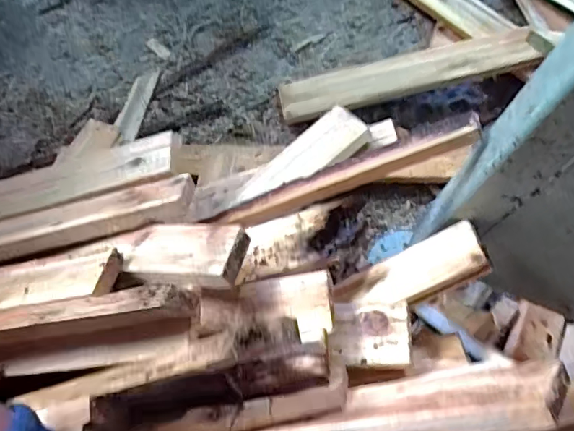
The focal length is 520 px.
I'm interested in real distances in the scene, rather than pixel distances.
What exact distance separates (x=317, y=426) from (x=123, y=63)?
0.612 m

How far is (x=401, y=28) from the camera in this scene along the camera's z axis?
80.3cm

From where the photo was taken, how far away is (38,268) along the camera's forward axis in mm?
429

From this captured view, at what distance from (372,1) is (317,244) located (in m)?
0.546

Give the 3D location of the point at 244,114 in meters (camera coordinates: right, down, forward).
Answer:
(-0.063, -0.150, 0.771)

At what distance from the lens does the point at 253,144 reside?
745 mm

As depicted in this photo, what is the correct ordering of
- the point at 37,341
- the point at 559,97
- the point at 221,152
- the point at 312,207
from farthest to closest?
the point at 221,152 > the point at 312,207 > the point at 37,341 > the point at 559,97

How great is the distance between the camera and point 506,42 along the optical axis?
72.1 cm

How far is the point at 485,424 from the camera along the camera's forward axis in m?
0.315

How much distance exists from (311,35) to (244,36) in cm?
10.5

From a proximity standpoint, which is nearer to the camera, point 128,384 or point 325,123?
point 128,384

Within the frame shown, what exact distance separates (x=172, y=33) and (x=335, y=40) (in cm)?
24.0

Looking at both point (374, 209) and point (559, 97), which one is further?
point (374, 209)

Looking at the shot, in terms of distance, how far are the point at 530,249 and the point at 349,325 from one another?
0.176 m

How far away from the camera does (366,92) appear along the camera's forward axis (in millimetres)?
745

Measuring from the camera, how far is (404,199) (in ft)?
2.427

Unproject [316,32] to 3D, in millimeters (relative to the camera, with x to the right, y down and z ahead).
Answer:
(45, -276, 783)

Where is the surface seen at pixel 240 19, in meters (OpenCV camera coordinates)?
(-0.072, -0.301, 0.795)

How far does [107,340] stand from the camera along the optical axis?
0.386 m

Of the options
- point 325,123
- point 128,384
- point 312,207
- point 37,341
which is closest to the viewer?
point 128,384

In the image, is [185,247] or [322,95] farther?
[322,95]

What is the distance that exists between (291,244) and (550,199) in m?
0.207

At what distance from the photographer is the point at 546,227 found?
40.9 centimetres
